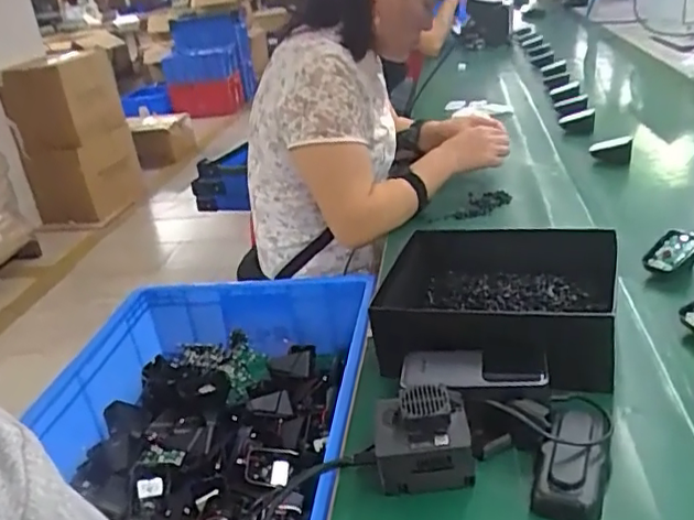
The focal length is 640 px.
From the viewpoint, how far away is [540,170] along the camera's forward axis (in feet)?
3.916

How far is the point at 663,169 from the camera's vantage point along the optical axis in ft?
5.103

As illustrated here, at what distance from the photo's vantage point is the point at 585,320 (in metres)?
0.569

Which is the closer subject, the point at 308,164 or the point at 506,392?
the point at 506,392

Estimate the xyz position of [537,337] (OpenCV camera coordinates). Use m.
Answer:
(0.178, 0.073, 0.602)

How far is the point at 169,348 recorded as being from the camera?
1.044 meters

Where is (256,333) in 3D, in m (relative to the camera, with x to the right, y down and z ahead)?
(-0.147, 0.118, 1.038)

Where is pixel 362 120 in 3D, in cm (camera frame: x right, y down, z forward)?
(2.5, -22.2, 102.5)

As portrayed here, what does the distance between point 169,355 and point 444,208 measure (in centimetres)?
50.7

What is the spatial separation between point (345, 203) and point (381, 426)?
1.713ft

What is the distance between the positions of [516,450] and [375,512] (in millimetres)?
133

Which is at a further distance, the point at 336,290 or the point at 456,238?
the point at 336,290

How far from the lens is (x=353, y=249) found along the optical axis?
107.8 cm

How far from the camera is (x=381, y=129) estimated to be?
1.104 m

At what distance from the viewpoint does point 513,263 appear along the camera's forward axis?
74.9cm

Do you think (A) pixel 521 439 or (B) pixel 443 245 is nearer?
(A) pixel 521 439

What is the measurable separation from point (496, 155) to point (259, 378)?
54.4 centimetres

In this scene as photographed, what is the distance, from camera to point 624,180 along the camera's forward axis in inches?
47.03

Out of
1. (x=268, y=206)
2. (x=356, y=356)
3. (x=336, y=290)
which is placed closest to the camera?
(x=356, y=356)

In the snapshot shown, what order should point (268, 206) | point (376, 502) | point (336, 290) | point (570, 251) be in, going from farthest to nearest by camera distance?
point (268, 206)
point (336, 290)
point (570, 251)
point (376, 502)

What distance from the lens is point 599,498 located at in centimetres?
48.3

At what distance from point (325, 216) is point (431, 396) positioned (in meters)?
0.537
